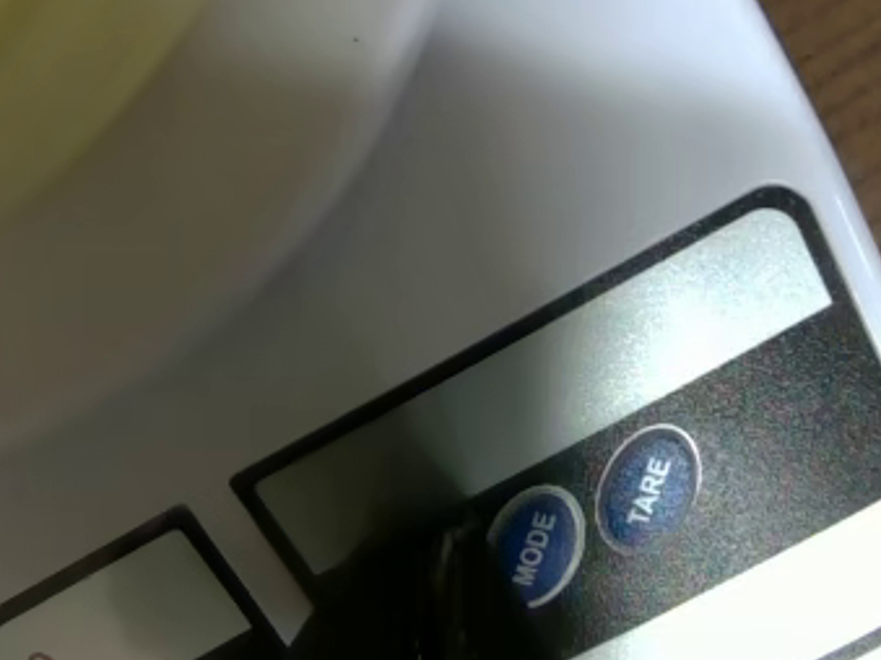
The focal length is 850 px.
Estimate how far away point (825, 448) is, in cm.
9.3
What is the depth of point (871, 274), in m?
0.090
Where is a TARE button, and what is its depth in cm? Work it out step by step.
Location: (651, 479)
Edge pixels: (600, 535), (692, 443)
Apparent size = sqrt((692 - 600)^2 + (535 - 443)^2) = 130 px
Physical size: about 1.4 cm
Depth = focal length * physical size / apparent size = 850 * 1.4 / 130 = 9.2 cm
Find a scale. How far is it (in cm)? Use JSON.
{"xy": [575, 344], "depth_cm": 8.9}
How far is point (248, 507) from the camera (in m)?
0.092
